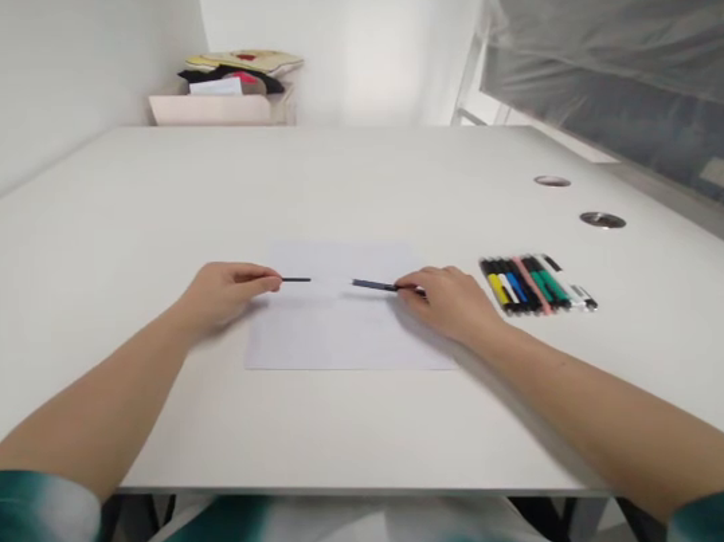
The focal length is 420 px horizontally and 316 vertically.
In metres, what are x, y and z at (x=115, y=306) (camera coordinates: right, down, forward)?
(-0.295, 0.056, 0.469)

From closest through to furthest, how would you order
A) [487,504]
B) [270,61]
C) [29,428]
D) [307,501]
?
[29,428]
[307,501]
[487,504]
[270,61]

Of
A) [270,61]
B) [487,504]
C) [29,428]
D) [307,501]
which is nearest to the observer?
[29,428]

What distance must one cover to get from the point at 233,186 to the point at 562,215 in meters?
0.615

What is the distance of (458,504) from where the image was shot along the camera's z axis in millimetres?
383

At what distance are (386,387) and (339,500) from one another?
132 mm

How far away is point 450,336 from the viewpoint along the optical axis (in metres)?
0.416

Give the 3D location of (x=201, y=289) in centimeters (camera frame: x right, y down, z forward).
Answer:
(-16.2, 2.5, 40.5)

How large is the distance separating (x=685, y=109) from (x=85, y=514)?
45.60 inches

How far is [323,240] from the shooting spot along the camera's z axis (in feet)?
2.116

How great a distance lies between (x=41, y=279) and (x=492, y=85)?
2.024 metres

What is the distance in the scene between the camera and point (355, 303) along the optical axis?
506 millimetres

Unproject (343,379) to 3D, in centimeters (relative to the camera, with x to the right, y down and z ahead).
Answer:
(-1.9, 14.0, 40.0)

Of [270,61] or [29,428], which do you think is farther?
[270,61]

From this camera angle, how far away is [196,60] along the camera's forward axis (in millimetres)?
1761

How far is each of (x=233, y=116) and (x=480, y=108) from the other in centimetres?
103.2

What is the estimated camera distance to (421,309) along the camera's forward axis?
44.2 centimetres

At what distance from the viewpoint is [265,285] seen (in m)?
0.445

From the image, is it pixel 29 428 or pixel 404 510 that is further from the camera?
pixel 404 510

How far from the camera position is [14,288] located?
1.595 ft

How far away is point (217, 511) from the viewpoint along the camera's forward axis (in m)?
0.342

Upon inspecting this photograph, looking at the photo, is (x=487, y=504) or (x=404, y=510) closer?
(x=404, y=510)

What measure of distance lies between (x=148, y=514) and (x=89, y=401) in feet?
1.071
